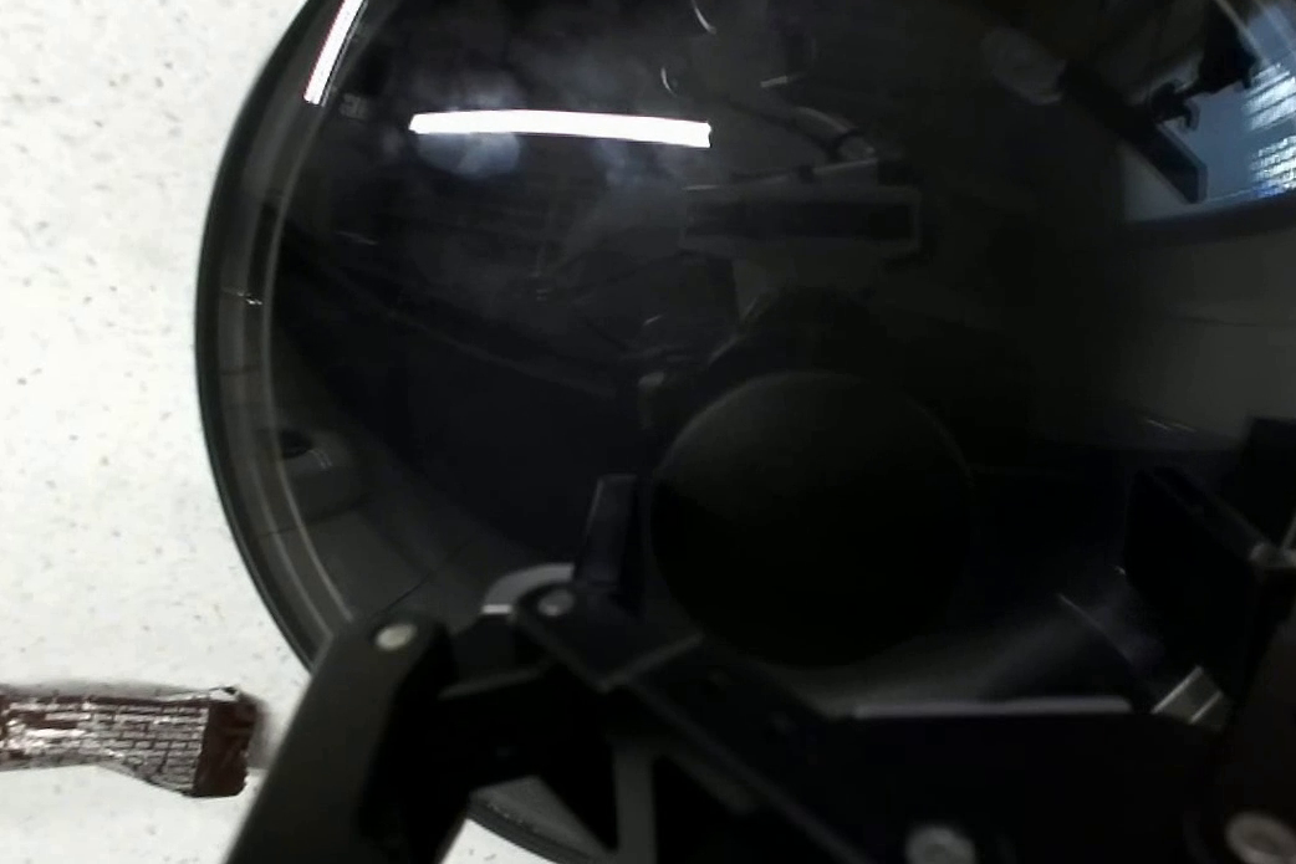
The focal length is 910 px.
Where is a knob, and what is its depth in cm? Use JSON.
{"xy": [811, 517], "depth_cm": 14.9}
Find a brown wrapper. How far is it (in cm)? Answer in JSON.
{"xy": [85, 730], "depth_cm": 28.8}
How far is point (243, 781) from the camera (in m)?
0.301
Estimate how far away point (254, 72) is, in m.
0.253
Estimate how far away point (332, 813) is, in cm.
8.0
